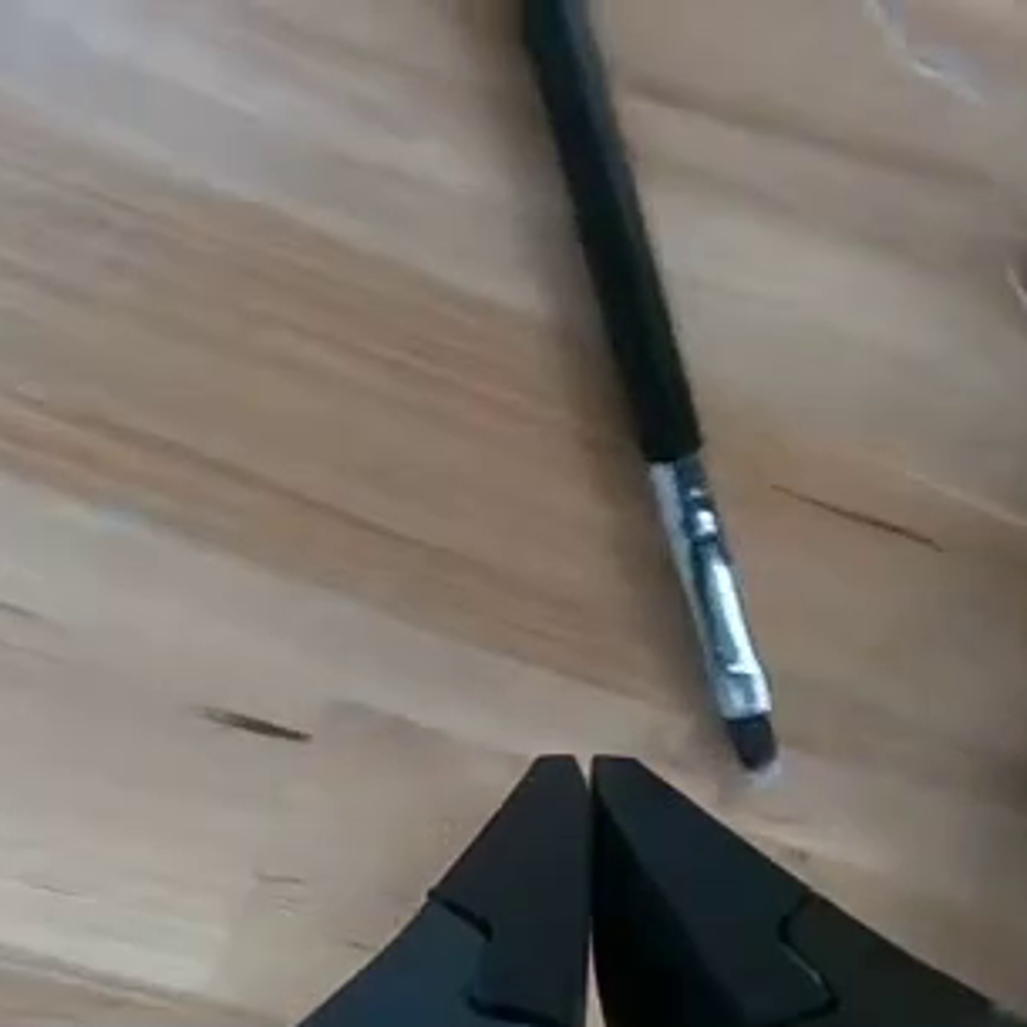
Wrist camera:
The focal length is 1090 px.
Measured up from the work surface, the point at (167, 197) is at 0.000 m.
